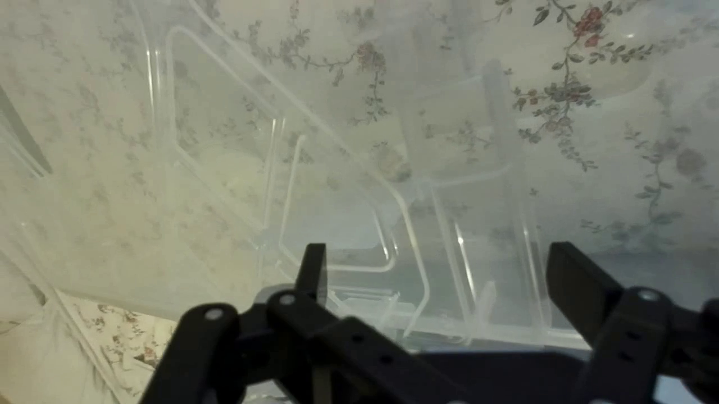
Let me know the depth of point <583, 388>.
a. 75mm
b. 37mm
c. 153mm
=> a
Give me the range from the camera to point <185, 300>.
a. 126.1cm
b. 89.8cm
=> b
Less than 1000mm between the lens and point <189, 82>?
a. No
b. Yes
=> b
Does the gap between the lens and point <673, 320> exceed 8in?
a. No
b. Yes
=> a
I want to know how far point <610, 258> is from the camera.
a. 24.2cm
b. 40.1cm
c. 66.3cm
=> b
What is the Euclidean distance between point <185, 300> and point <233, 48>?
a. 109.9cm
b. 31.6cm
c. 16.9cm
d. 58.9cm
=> d
